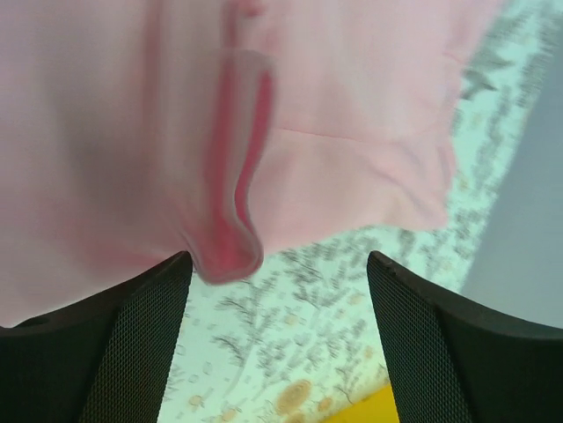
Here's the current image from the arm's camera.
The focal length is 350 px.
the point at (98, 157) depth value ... 15.4 cm
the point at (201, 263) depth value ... 19.6 cm
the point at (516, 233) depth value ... 37.3 cm
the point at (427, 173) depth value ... 28.1 cm
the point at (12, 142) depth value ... 13.6 cm
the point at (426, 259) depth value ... 34.0 cm
